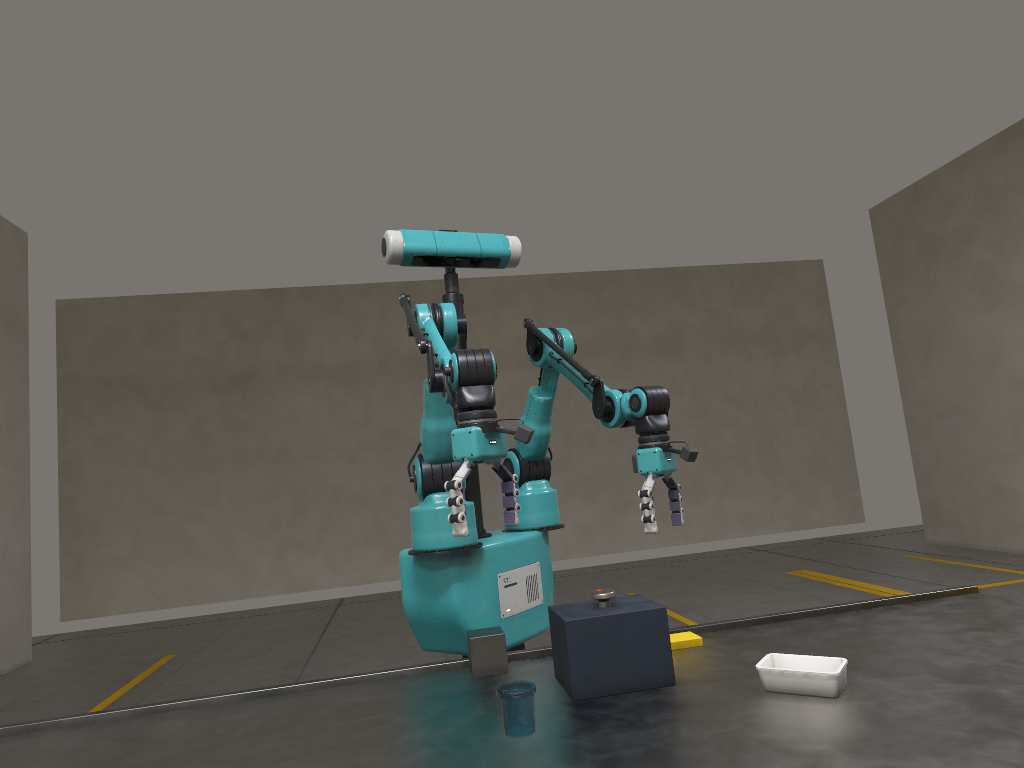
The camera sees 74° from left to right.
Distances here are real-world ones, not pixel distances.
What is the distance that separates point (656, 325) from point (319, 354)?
4768 mm

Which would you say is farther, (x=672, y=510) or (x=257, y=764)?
(x=672, y=510)

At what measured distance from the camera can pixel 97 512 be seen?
8.46 meters

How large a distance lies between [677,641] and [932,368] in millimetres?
7330

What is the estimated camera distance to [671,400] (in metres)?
9.82

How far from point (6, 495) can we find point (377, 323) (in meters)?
4.61

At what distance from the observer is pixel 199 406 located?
8.82m

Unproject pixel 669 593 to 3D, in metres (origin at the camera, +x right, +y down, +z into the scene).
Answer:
(1.445, 1.922, 6.272)

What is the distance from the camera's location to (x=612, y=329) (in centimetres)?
983.4

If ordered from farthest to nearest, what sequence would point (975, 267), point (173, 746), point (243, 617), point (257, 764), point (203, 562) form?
point (203, 562), point (243, 617), point (975, 267), point (173, 746), point (257, 764)

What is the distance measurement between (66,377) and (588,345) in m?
6.82

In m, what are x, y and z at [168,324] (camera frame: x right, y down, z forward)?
(-4.476, -0.775, 8.910)

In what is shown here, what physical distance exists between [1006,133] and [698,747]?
7.40 metres

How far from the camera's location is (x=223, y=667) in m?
5.18

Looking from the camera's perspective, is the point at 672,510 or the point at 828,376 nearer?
the point at 672,510

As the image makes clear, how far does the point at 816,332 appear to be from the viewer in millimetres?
10325

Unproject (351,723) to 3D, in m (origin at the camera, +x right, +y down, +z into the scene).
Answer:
(-0.265, 0.560, 1.128)

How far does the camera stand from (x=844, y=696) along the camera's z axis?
102.9cm

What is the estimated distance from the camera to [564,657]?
3.816 ft

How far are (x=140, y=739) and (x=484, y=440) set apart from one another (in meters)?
0.79

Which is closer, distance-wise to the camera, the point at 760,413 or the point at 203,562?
the point at 203,562

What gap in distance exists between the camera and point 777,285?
1033.7 centimetres

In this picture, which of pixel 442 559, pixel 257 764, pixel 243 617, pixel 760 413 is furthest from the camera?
pixel 760 413
